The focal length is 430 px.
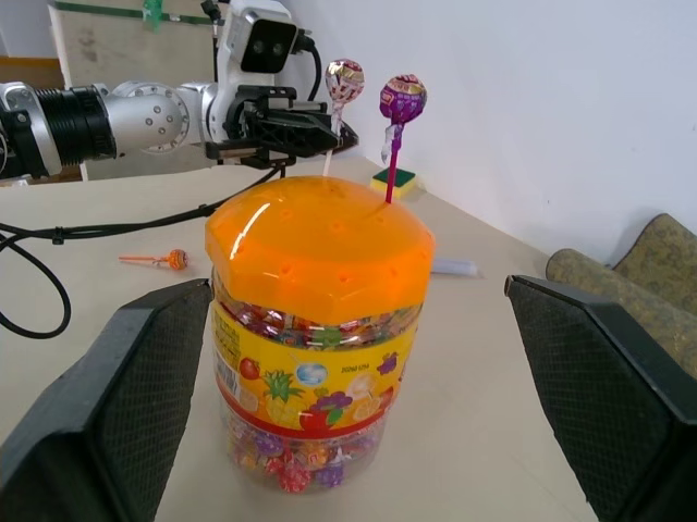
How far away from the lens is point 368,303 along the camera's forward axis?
23.4 centimetres

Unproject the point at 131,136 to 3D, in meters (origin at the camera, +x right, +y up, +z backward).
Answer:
(-0.164, 0.098, -0.335)

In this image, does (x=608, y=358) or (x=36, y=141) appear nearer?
(x=608, y=358)

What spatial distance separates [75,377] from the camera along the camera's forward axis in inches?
2.40

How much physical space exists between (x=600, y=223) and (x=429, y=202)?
30.5 centimetres

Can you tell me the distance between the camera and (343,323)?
0.235 metres

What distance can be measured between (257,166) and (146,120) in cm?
9.4

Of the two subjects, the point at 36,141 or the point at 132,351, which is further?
the point at 36,141

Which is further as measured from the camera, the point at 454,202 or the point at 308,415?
the point at 454,202

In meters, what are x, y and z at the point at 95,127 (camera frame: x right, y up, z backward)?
(-0.183, 0.100, -0.318)

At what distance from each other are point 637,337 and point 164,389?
0.078m

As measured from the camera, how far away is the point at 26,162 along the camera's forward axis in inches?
11.70

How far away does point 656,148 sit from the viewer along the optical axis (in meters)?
0.584

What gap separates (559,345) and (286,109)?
281 millimetres

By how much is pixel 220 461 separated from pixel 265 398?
0.114 meters

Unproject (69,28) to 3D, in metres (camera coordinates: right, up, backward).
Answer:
(-0.580, 0.500, -0.913)

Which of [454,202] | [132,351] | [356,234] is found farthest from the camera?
[454,202]

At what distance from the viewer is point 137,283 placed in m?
0.497

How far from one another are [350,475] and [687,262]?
1.757 ft

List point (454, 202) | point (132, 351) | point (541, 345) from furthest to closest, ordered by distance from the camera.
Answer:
1. point (454, 202)
2. point (541, 345)
3. point (132, 351)

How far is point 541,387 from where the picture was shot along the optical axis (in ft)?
0.286

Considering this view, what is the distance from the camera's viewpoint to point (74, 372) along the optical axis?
6.2 centimetres

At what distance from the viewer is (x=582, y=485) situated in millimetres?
73
